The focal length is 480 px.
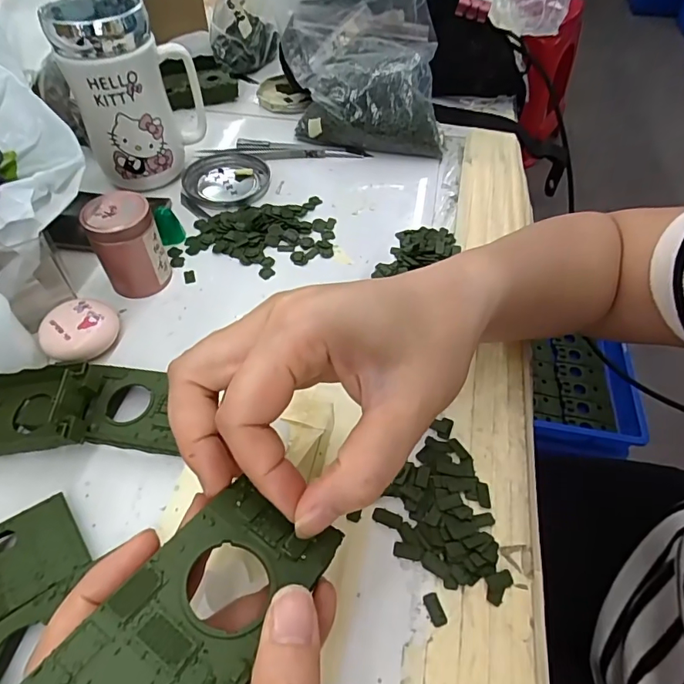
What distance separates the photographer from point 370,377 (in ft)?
0.565

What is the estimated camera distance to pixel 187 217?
41.8 cm

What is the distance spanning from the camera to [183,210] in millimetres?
426

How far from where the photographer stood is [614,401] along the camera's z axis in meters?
0.928

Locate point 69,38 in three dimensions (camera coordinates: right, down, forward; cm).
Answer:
(-19.7, -21.9, 34.1)

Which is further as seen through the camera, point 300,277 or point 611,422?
point 611,422

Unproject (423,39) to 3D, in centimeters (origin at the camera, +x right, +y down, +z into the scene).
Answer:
(8.3, -30.9, 48.6)

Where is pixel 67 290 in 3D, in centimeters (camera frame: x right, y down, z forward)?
(-19.1, -3.6, 33.0)

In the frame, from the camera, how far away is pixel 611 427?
3.272 feet

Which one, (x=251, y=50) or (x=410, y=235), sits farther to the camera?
(x=251, y=50)

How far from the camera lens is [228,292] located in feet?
1.195

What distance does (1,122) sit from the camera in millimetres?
329

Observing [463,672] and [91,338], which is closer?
[463,672]

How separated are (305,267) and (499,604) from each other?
0.260m

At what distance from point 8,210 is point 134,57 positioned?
0.166 meters

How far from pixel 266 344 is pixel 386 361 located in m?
0.042

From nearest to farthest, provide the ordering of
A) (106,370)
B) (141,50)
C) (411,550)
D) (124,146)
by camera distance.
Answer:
(411,550)
(106,370)
(141,50)
(124,146)

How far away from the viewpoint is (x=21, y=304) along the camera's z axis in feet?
1.051

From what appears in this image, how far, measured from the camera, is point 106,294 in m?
0.363

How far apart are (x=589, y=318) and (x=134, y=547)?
0.969ft

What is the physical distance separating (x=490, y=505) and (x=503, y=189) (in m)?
0.291

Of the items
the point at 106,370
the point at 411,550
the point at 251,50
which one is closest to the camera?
the point at 411,550

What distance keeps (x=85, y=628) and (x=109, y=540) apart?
138 millimetres
